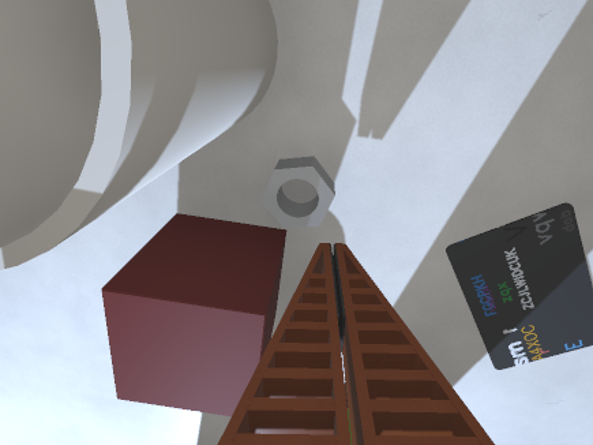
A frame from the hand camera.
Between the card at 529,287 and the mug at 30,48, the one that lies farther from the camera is the card.
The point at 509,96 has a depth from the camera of 106 millimetres.
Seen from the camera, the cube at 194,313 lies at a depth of 101 millimetres.
